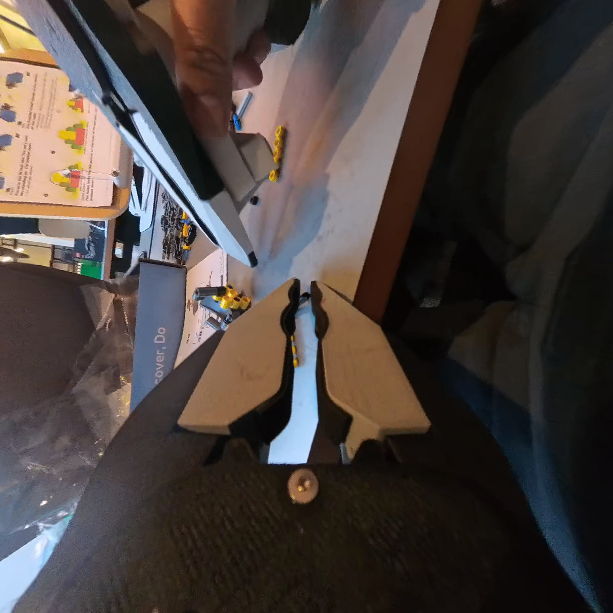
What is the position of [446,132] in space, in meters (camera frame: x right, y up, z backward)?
(0.113, 0.141, -0.208)

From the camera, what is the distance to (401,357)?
0.276ft

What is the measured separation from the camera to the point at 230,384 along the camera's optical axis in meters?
0.075

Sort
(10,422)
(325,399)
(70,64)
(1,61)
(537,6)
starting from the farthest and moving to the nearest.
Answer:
(1,61) → (10,422) → (537,6) → (70,64) → (325,399)

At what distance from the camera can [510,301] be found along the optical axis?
0.193 meters

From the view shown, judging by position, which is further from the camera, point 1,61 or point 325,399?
point 1,61

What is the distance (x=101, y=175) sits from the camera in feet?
1.539

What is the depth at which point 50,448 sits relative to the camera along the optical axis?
29.2 centimetres

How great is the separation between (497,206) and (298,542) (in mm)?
234

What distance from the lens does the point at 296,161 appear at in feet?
0.584

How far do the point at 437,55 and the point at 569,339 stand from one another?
0.143 meters

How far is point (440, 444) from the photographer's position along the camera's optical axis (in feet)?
0.199

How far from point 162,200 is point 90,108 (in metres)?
0.241

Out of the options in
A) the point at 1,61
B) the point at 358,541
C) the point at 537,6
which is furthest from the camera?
the point at 1,61

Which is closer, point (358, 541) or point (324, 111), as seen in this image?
point (358, 541)

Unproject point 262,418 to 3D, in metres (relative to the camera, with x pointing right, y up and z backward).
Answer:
(-0.012, -0.029, -0.068)

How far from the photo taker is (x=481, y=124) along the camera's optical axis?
0.187 metres

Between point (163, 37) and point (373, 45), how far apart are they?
0.328ft

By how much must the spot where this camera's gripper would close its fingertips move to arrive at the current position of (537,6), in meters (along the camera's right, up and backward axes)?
(0.142, 0.168, -0.005)

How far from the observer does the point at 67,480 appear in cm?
28.5

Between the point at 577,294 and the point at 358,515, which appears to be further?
the point at 577,294

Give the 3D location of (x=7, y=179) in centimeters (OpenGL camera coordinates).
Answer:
(-51.1, 21.6, -43.9)

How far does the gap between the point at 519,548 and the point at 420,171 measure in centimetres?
14.4

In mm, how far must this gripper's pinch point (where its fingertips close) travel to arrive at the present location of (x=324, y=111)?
106

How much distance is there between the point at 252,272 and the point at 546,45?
0.772ft

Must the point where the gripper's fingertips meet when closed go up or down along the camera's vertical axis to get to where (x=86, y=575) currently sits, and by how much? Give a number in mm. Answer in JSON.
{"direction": "down", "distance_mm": 56}

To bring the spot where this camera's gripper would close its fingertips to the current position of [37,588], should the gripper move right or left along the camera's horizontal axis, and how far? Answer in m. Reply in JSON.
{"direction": "left", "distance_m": 0.043}
